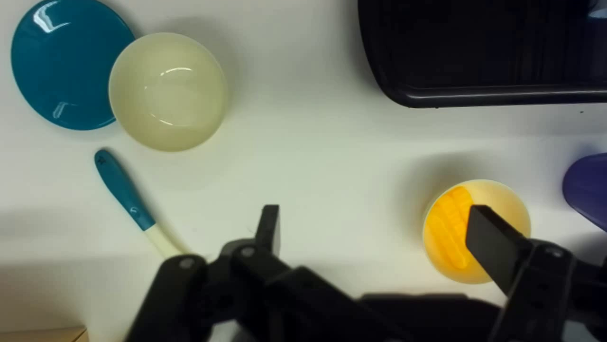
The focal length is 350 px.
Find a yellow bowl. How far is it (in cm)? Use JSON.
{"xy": [502, 196], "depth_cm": 26.3}
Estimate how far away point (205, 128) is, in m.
0.266
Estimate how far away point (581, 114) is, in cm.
28.7
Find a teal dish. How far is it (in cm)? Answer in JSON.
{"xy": [66, 62], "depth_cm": 26.9}
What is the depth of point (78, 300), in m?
0.306
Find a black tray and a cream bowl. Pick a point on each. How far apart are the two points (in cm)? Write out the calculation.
Black tray: pixel (474, 48), depth ≈ 27.5 cm
Cream bowl: pixel (168, 92), depth ≈ 26.6 cm
Offset across the image ≈ 24.1 cm
Depth offset = 27.5 - 26.6 = 0.9 cm
Distance = √(offset across the image² + depth offset²) = √(24.1² + 0.9²) = 24.1 cm
